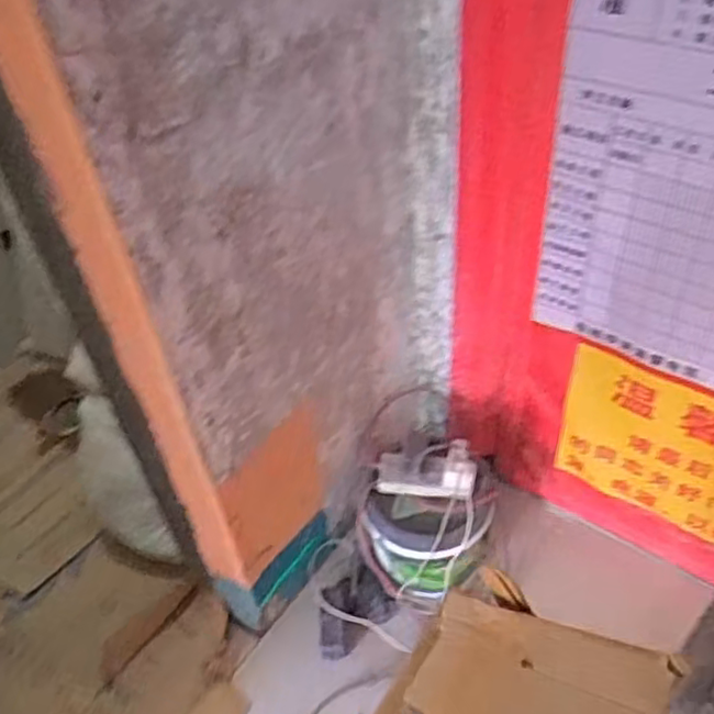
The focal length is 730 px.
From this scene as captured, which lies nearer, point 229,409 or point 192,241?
point 192,241

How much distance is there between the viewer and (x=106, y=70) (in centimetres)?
68.3

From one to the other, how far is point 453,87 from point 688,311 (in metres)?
0.46

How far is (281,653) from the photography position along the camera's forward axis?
1359 millimetres

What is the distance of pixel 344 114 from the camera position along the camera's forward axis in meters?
0.95

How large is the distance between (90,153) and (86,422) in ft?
2.92

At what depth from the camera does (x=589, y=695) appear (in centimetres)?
50.2

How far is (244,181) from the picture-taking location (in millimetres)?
890

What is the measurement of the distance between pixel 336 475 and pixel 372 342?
0.851 ft

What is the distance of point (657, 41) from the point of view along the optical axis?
30.93 inches

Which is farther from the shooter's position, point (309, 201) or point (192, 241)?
point (309, 201)

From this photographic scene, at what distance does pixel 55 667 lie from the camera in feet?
4.41

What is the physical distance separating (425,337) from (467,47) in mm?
604

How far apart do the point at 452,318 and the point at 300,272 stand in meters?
0.37

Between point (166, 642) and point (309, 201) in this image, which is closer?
point (309, 201)

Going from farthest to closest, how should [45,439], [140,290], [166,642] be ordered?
[45,439]
[166,642]
[140,290]

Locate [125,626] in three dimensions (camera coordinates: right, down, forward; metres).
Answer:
(-0.450, 0.525, 1.418)

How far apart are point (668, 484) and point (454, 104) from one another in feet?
2.44

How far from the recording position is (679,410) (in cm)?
116.0

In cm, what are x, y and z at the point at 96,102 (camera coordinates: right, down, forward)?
(-24.6, -24.0, 68.8)

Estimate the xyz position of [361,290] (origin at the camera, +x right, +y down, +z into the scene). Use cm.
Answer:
(0.8, -11.3, 123.3)

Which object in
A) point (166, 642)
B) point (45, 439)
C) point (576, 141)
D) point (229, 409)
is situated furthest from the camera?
point (45, 439)

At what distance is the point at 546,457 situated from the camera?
148.4 cm
